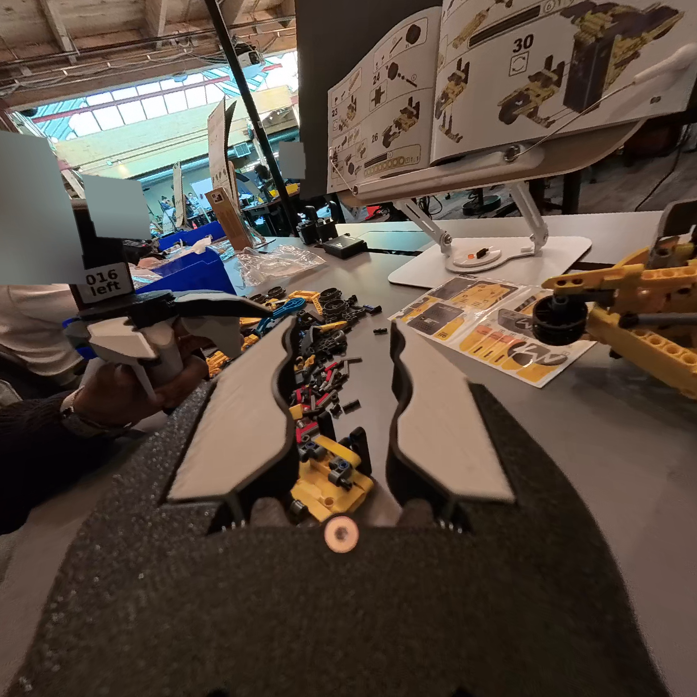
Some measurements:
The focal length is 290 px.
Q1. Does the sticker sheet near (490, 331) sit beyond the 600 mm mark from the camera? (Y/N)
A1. N

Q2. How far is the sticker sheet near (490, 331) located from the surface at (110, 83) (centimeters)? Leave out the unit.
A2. 677.5

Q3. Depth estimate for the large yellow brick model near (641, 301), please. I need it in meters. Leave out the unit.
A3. 0.178

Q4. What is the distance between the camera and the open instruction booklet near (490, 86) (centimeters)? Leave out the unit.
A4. 22.6

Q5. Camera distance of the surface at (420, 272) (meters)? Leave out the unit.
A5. 0.444

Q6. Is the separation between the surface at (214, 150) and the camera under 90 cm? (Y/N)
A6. N

